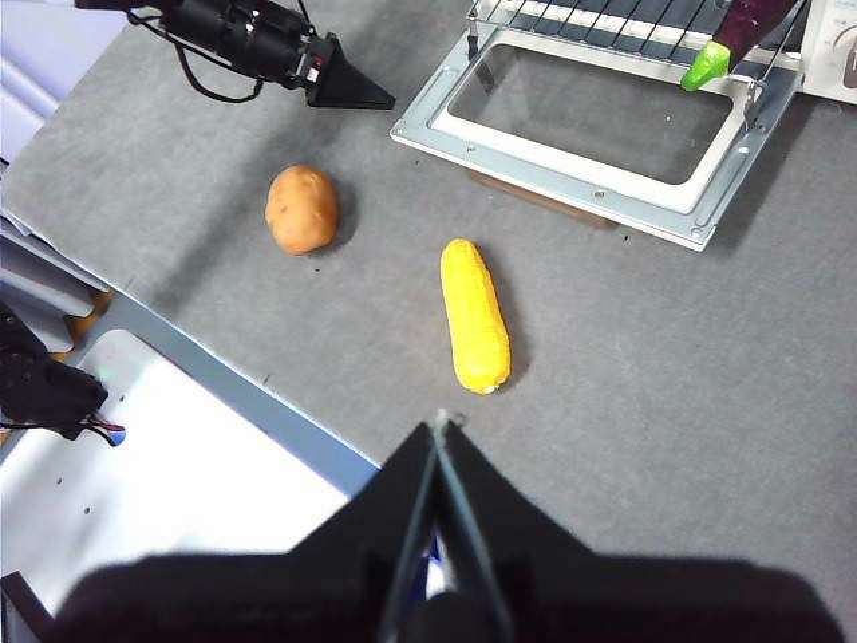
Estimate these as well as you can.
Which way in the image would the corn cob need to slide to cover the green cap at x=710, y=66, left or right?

right

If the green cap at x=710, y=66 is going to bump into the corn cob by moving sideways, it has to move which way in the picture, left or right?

left

